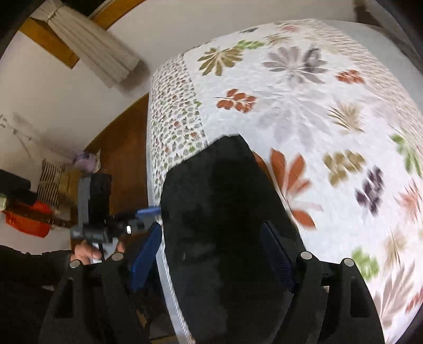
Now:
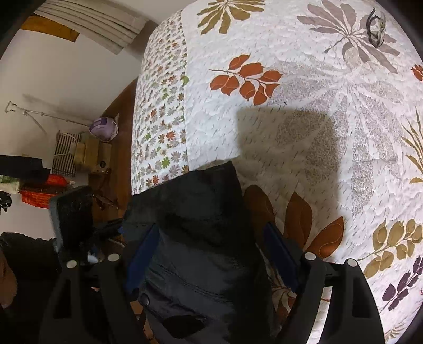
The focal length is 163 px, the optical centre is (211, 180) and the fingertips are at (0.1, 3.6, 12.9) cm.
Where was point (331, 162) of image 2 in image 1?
[287, 132]
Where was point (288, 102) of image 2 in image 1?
[260, 110]
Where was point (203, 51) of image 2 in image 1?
[208, 86]
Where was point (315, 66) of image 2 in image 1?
[272, 91]
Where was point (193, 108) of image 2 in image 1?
[208, 118]
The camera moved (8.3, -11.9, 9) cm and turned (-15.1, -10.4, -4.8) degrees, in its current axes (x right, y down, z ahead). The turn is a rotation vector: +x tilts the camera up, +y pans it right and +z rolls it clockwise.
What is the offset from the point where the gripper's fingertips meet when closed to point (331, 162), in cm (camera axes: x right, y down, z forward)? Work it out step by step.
Match in image 1: (287, 132)
Lens distortion: too large to triangulate
Depth by eye ~ 11.2 cm
Right of the camera ~ 10.4 cm
Down from the camera ~ -1.6 cm
From the fingertips = (right, down, depth) - fingertips = (10.4, -1.6, 11.2) - (0.1, 3.6, 12.9) = (10.3, -5.2, -1.7) cm
Would closing now pinch that exact spot? no
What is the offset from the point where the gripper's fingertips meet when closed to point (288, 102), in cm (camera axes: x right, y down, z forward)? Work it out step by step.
Match in image 1: (260, 110)
Lens distortion: too large to triangulate
Depth by eye ~ 13.1 cm
Right of the camera ~ 7.4 cm
Down from the camera ~ -7.5 cm
From the fingertips = (right, down, depth) - fingertips = (7.4, -7.5, 13.1) - (0.1, 3.6, 12.9) = (7.3, -11.1, 0.2) cm
Would closing now pinch that exact spot? no
